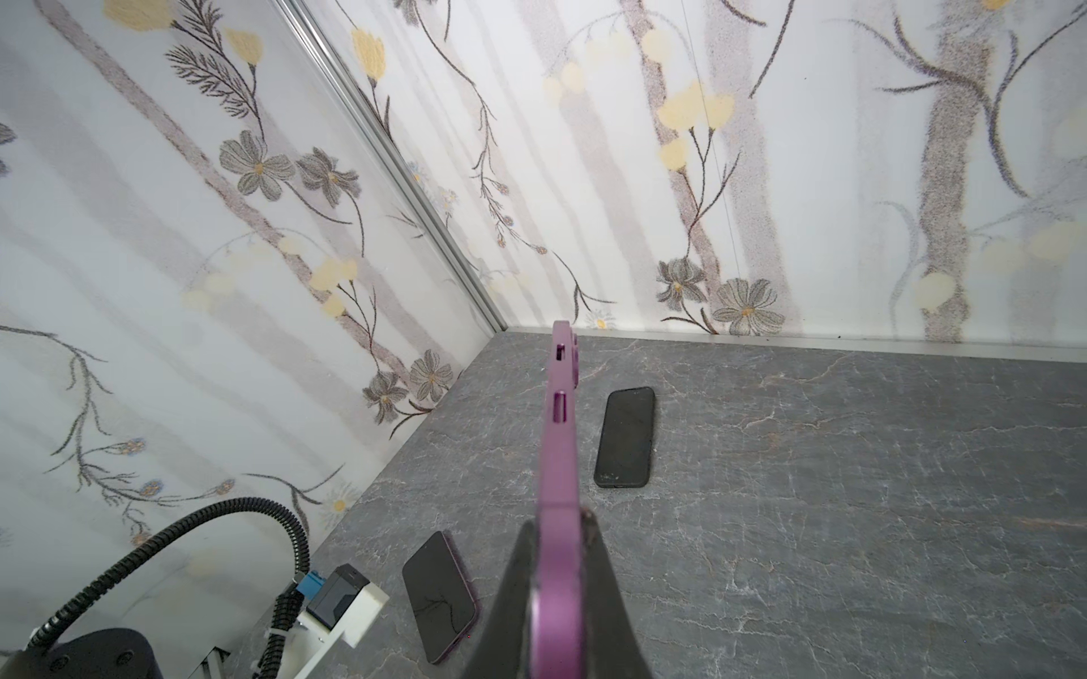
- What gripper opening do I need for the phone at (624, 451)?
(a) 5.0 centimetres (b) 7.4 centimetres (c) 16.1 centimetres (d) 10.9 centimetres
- b
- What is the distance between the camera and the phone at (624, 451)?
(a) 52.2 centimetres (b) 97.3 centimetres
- a
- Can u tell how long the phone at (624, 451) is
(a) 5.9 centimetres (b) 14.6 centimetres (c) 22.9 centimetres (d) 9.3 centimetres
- b
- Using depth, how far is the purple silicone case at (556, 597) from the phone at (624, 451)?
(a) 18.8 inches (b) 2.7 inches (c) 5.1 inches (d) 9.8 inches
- a
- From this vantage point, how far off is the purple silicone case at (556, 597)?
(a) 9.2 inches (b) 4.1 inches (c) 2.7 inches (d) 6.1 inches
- c
